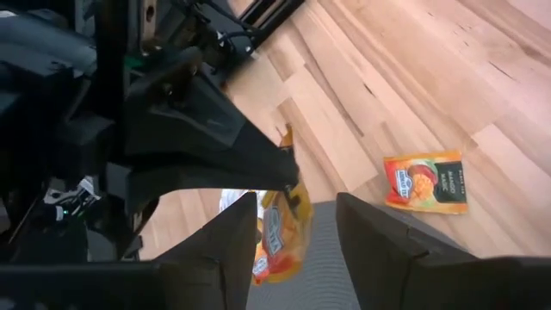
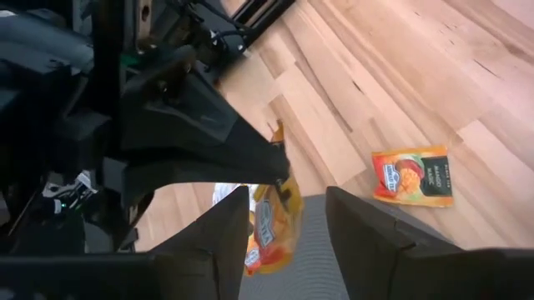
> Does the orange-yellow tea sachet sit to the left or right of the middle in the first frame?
right
